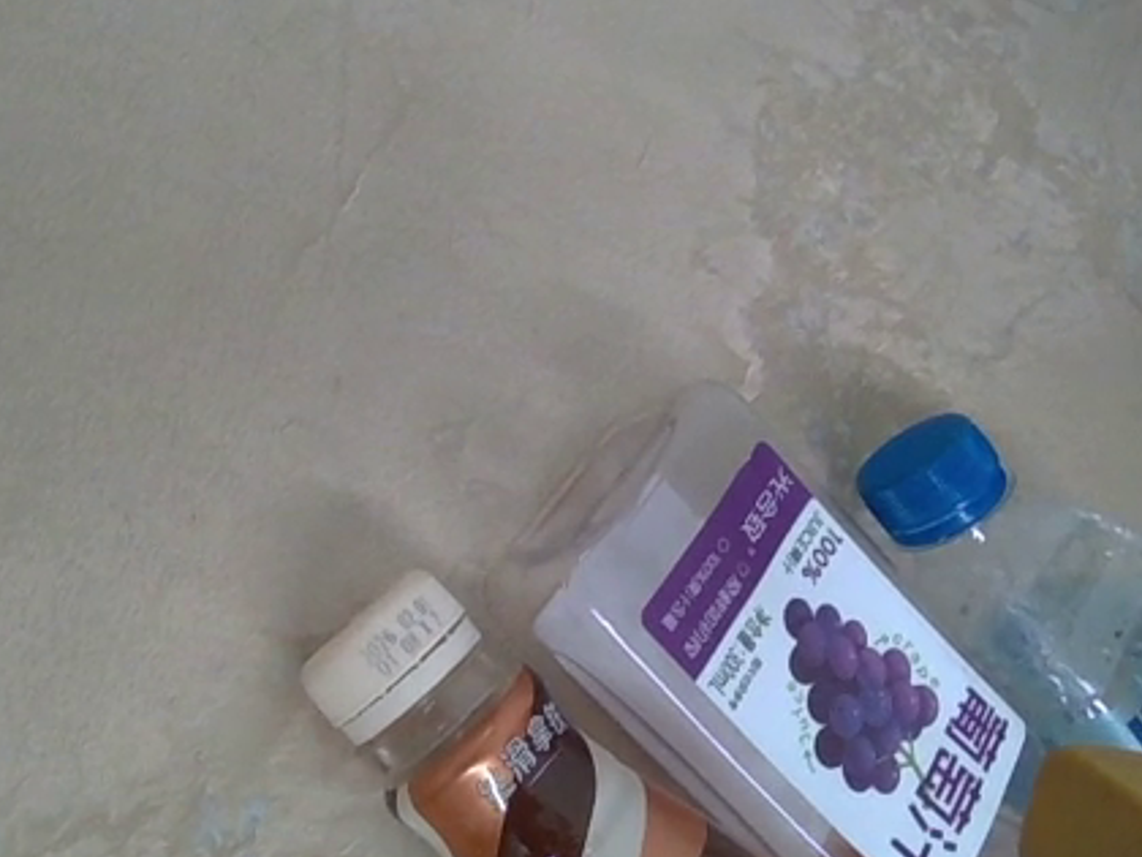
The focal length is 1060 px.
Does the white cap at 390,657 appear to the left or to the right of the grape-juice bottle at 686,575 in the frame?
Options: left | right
left
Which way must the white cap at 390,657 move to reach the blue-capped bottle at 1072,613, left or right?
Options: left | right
right
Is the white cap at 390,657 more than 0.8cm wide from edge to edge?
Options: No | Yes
Yes
